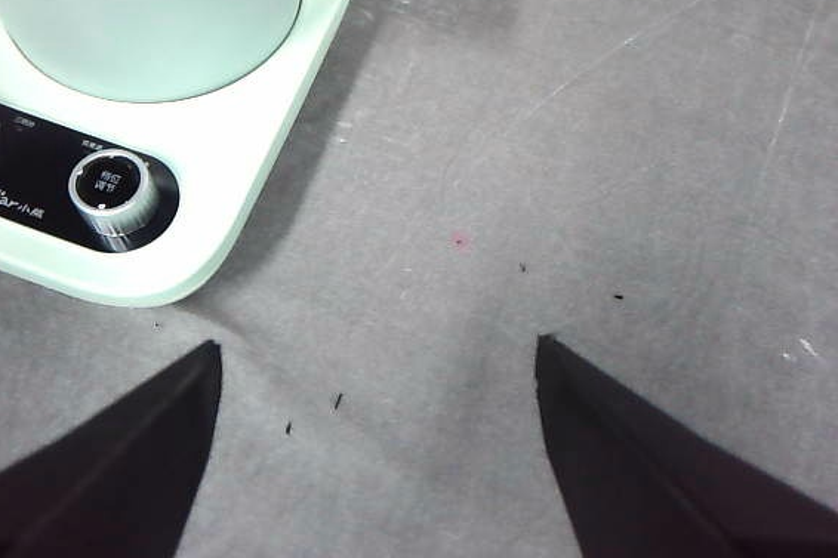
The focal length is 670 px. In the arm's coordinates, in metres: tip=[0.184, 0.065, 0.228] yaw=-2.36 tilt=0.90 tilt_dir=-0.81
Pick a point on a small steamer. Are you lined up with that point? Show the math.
Small steamer: pixel (141, 12)
Going straight down, the gripper lands at: (362, 500)
Gap right in the image ≈ -0.095 m
Gap up in the image ≈ 0.167 m
Image right, in the arm's axes = (cos(yaw), sin(yaw)) = (cos(-2.36), sin(-2.36)) = (-0.710, -0.704)
Image up, in the arm's axes = (-sin(yaw), cos(yaw)) = (0.704, -0.710)
Move = gap right * image right + gap up * image up = -0.095 * (-0.710, -0.704) + 0.167 * (0.704, -0.710) = (0.185, -0.052) m
Goal = tip + move = (0.184, 0.065) + (0.185, -0.052) = (0.369, 0.013) m
Length of the move = sqrt(0.185^2 + (-0.052)^2) = 0.192 m
Lined up (within 0.02 m)? 0.192 >= 0.02, so no
